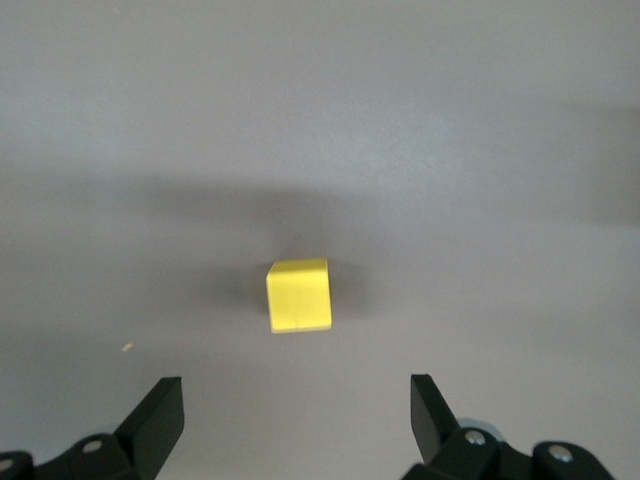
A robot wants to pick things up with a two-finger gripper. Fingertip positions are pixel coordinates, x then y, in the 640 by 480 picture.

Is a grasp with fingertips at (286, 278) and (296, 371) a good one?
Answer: No

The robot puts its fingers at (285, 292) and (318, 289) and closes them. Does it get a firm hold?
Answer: No

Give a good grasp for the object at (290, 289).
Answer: [[261, 293], [343, 288]]

